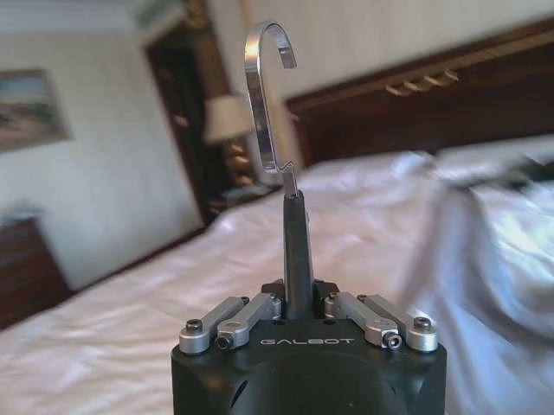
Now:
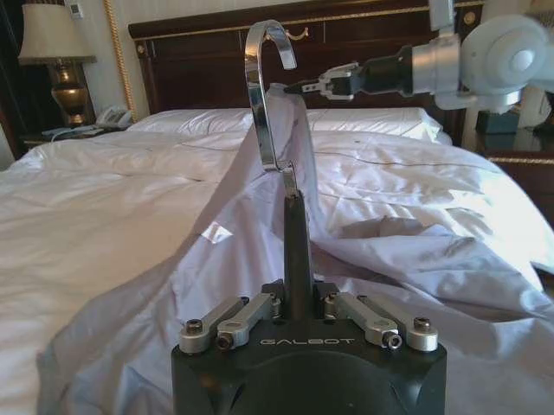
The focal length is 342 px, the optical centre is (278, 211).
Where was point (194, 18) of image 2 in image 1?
[340, 84]
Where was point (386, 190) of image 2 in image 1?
out of view
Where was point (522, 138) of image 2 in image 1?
out of view
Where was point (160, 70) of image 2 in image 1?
[311, 132]
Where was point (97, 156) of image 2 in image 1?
[276, 219]
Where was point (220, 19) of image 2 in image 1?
[364, 81]
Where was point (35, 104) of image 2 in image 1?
[211, 169]
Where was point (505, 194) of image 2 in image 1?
out of view
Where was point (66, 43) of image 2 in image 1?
[238, 124]
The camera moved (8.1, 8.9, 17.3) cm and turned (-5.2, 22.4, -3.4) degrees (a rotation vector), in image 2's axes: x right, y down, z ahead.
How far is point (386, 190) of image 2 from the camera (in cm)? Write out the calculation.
In image 1: out of view, so can't triangulate
Depth by eye ≈ 85.9 cm
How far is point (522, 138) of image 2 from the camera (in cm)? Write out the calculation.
In image 1: out of view, so can't triangulate
Depth by eye ≈ 134.6 cm
